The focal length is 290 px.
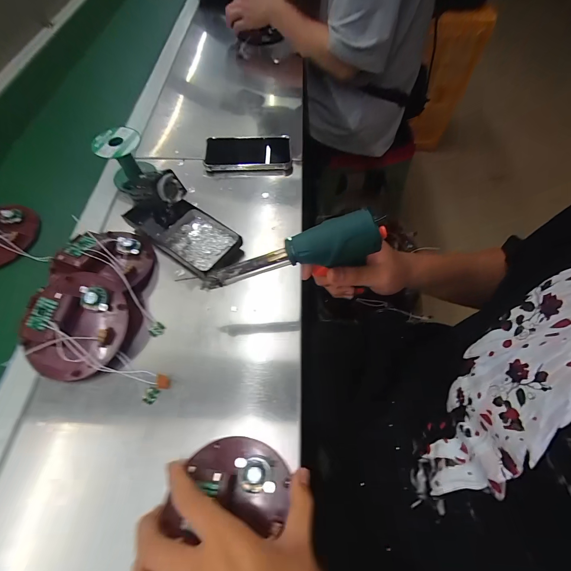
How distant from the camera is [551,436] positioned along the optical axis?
0.17 m

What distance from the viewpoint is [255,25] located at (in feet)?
2.21

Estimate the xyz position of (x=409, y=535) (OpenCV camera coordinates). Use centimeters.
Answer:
(12.2, 24.7, 28.3)

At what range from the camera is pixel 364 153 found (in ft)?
2.94

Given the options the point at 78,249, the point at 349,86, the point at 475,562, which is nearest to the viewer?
the point at 475,562

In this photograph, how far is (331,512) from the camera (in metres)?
0.34

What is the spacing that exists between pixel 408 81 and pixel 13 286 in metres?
0.98

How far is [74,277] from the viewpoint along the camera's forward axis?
1.143 ft

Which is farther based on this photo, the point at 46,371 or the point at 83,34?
the point at 83,34

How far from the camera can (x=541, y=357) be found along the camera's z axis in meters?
0.20

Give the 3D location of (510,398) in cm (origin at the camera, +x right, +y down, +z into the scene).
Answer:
(16.2, 8.1, 20.5)

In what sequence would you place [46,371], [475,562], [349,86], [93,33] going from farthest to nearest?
[93,33] → [349,86] → [46,371] → [475,562]

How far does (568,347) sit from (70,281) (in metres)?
0.47

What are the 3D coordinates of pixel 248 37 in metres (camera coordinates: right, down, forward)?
(-0.090, -0.612, 0.709)

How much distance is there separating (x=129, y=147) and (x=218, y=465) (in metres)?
0.43

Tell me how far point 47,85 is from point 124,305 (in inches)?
55.33

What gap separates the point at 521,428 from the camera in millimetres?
189

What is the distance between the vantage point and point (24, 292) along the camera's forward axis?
0.50 meters

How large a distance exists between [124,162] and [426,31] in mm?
762

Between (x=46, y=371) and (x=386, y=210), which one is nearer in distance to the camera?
(x=46, y=371)

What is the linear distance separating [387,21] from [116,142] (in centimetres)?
55.9

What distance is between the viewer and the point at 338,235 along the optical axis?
26.8cm

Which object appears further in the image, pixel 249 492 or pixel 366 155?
pixel 366 155
